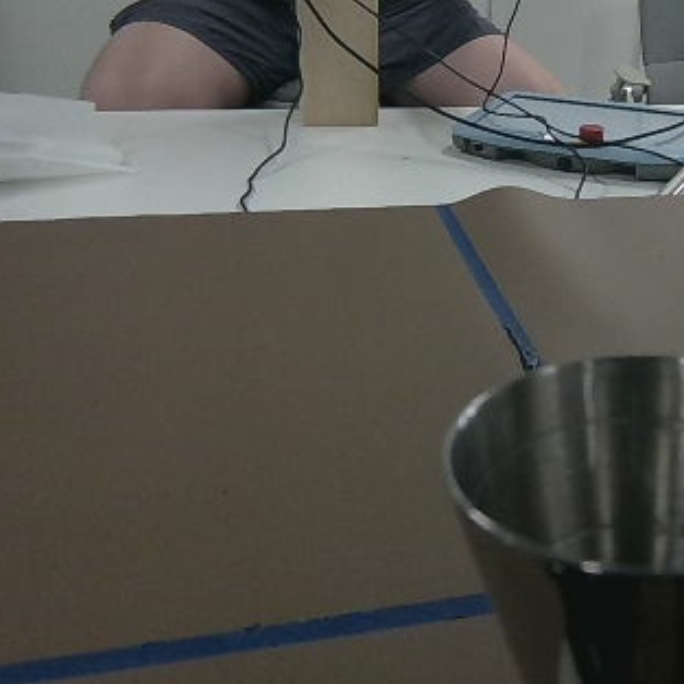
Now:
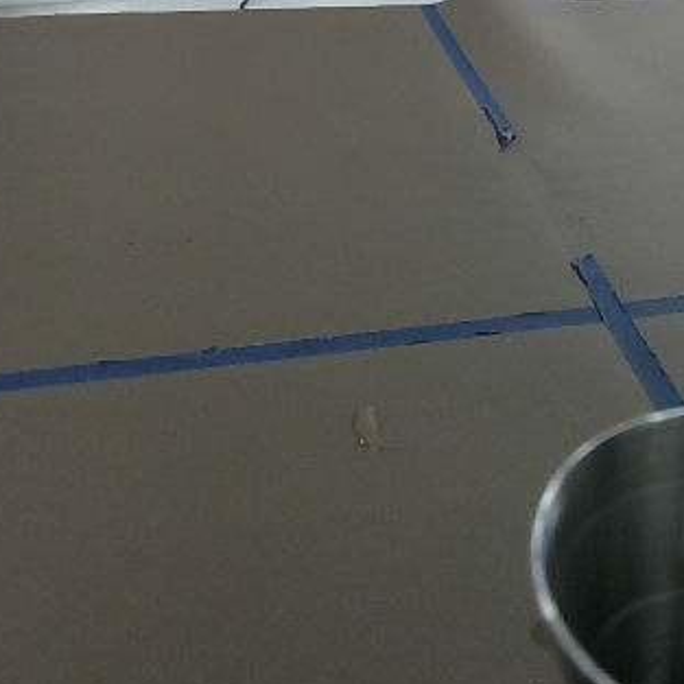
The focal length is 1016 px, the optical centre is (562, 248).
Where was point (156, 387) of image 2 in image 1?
[200, 676]
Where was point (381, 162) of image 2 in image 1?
[409, 394]
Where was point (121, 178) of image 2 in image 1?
[153, 414]
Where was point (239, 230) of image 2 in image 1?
[273, 478]
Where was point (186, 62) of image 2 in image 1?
[211, 274]
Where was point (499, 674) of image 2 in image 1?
out of view
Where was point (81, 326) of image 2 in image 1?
[122, 600]
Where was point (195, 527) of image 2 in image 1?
out of view
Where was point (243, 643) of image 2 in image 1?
out of view
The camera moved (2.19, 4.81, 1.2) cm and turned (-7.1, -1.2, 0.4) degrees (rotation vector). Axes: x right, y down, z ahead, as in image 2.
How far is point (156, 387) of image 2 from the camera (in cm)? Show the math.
Match in image 1: (200, 676)
Lens distortion: small
Corrected for the turn = (200, 676) rotated by (7.1, 1.2, -0.4) degrees = (241, 534)
Shift in y = 534 - 387 = 147 px
Pixels from centre = 534 - 248 = 286 px
Depth = (focal length * move down - pixels from centre * move ahead) / shift = (1016 * 4.81 - 286 * 1.2) / 147 = (4886.96 - 343.2) / 147 = 4543.76 / 147 = 30.9 cm
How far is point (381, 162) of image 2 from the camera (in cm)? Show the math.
Match in image 1: (409, 394)
Lens distortion: small
Corrected for the turn = (409, 394) rotated by (7.1, 1.2, -0.4) degrees = (433, 268)
Shift in y = 268 - 162 = 106 px
Pixels from centre = 268 - 248 = 20 px
Depth = (focal length * move down - pixels from centre * move ahead) / shift = (1016 * 4.81 - 20 * 1.2) / 106 = (4886.96 - 24) / 106 = 4862.96 / 106 = 45.9 cm
